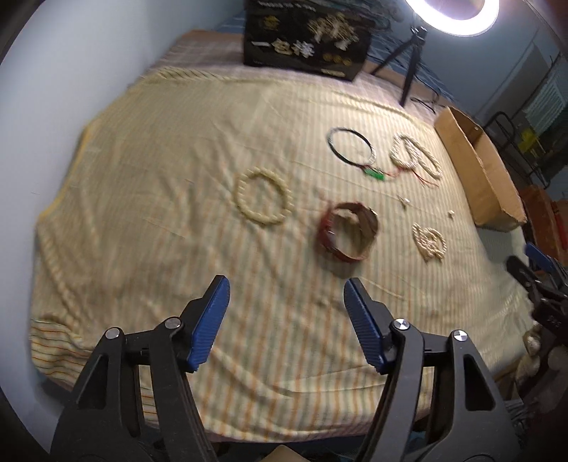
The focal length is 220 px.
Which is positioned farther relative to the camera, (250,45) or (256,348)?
(250,45)

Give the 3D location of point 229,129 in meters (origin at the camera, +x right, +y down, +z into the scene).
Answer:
(-0.066, -0.114, 0.244)

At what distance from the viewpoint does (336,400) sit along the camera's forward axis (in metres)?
0.146

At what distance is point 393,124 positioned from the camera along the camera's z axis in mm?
319

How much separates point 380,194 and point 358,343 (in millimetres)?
170

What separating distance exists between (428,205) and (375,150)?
10.8 cm

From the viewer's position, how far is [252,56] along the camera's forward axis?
0.314 metres

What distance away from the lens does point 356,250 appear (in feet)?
0.691

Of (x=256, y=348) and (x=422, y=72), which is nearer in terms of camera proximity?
(x=256, y=348)

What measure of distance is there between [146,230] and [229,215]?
0.276 feet

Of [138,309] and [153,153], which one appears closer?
[138,309]

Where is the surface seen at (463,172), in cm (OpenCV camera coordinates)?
(32.3, -9.3, 28.8)

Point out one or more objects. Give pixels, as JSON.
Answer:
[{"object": "brown bracelet", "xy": [350, 231]}]

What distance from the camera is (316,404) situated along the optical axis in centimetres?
14.2

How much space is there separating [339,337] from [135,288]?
0.621ft

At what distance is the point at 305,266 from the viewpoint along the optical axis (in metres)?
0.196

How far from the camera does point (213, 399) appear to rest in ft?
0.428

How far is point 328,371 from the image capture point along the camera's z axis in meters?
0.158
